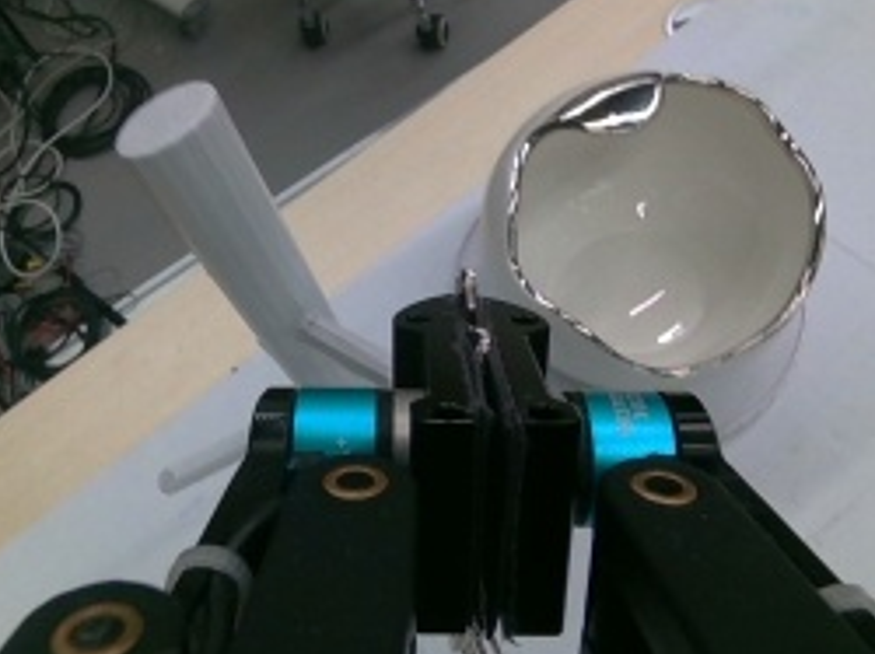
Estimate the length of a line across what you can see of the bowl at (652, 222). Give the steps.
Real size ≈ 13.1 cm
Edge pixels: (490, 182), (810, 284)
Size in the image = √((810 - 490)² + (284 - 182)²) = 336 px
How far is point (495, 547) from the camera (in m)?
0.088
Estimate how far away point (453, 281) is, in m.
0.403
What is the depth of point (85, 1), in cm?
163.9
